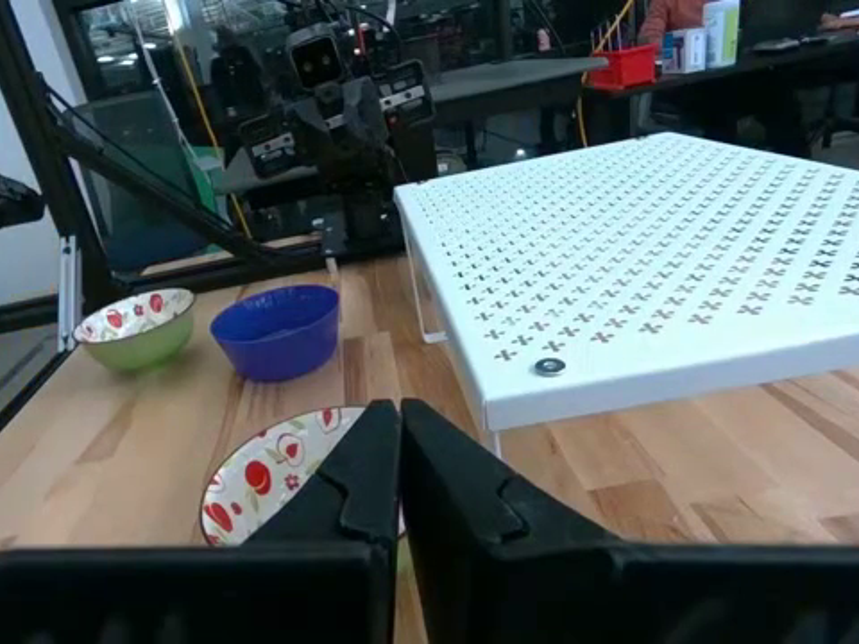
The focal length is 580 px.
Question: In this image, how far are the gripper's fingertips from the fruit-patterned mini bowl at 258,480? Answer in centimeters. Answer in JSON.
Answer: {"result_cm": 23}

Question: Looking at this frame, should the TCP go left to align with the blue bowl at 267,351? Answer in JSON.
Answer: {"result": true}

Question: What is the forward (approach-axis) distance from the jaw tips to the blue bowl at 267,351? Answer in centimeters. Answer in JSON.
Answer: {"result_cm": 35}

